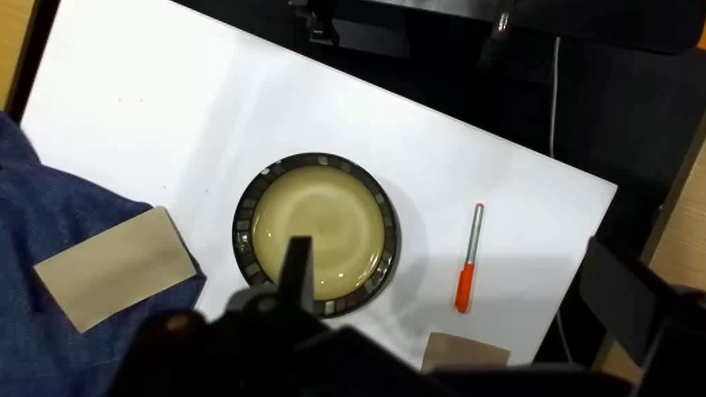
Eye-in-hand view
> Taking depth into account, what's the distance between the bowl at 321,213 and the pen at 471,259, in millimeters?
It comes to 198 millimeters.
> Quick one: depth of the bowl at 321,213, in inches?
Depth: 25 inches.
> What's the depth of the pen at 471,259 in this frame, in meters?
0.64 meters from the camera.
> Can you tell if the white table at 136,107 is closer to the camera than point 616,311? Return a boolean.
false
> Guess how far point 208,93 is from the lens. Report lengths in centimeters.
About 65 centimeters.
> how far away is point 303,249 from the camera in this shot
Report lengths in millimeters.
The camera is 145 millimeters from point 303,249.
